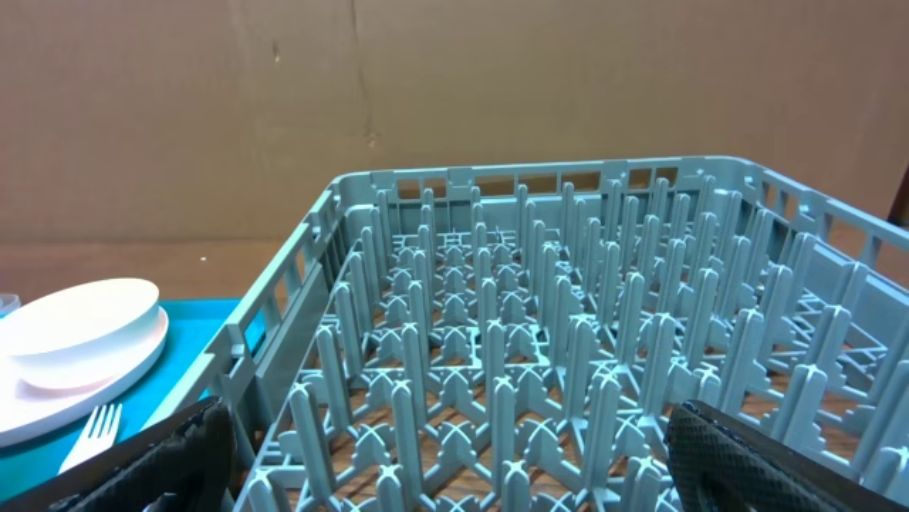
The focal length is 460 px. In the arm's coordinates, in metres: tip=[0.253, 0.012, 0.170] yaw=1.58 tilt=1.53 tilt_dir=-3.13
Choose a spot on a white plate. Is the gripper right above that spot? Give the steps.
White plate: pixel (39, 410)
Going straight down, the gripper lands: below the image
Offset right in the image: about -0.321 m
Offset up in the image: about 0.186 m
Image right, in the arm's axes = (cos(yaw), sin(yaw)) = (cos(1.58), sin(1.58)) = (-0.009, 1.000)
Image up, in the arm's axes = (-sin(yaw), cos(yaw)) = (-1.000, -0.009)
Move = offset right * image right + offset up * image up = -0.321 * (-0.009, 1.000) + 0.186 * (-1.000, -0.009) = (-0.183, -0.323) m
Target = tip + move = (0.253, 0.012) + (-0.183, -0.323) = (0.070, -0.311) m
Distance to move = sqrt((-0.183)^2 + (-0.323)^2) = 0.371 m
Lined up (within 0.02 m)? 0.371 >= 0.02, so no
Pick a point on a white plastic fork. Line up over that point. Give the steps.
White plastic fork: pixel (95, 434)
Going straight down, the gripper lands: below the image
Offset right in the image: about -0.261 m
Offset up in the image: about 0.160 m
Image right, in the arm's axes = (cos(yaw), sin(yaw)) = (cos(1.58), sin(1.58)) = (-0.009, 1.000)
Image up, in the arm's axes = (-sin(yaw), cos(yaw)) = (-1.000, -0.009)
Move = offset right * image right + offset up * image up = -0.261 * (-0.009, 1.000) + 0.160 * (-1.000, -0.009) = (-0.158, -0.262) m
Target = tip + move = (0.253, 0.012) + (-0.158, -0.262) = (0.095, -0.250) m
Distance to move = sqrt((-0.158)^2 + (-0.262)^2) = 0.306 m
Lined up to begin with (within 0.02 m)? 0.306 >= 0.02, so no
